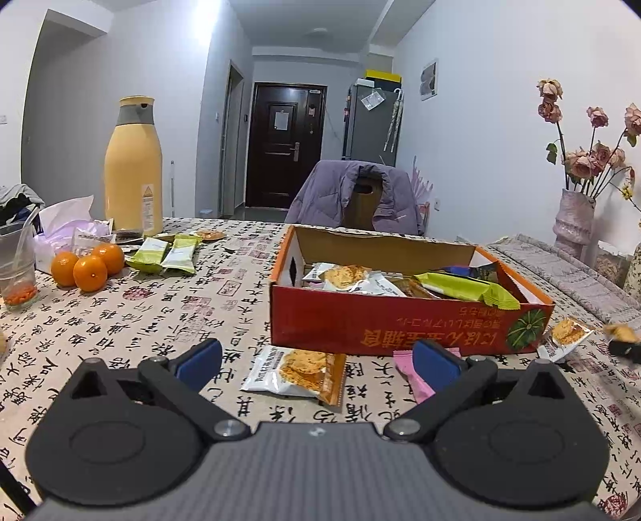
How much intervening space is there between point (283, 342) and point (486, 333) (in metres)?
0.215

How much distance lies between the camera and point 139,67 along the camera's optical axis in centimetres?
210.7

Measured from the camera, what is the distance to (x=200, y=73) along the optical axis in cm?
222.6

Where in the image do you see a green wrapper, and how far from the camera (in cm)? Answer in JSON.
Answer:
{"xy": [469, 289], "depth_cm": 29.2}

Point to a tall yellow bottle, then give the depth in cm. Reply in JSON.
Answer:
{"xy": [134, 166], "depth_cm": 50.5}

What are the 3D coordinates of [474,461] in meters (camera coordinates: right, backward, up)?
(0.031, -0.044, -0.038)

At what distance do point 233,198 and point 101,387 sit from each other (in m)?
4.489

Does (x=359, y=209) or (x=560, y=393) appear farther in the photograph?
(x=359, y=209)

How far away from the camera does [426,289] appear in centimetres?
36.6

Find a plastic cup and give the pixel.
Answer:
(21, 268)

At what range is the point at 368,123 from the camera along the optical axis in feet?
9.602

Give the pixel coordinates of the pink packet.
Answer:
(410, 372)

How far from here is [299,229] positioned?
0.473 metres

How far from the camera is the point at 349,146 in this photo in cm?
303.0

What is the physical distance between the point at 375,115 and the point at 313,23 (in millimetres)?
1604

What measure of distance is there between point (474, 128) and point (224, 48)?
2774 millimetres

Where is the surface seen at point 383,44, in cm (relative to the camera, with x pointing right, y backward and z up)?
(83.3, -297.9, 284.3)

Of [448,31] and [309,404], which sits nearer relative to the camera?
[309,404]

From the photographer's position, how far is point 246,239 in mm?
629

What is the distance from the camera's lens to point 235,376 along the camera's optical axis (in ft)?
0.796

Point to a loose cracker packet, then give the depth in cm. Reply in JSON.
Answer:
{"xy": [299, 371], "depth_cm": 23.9}
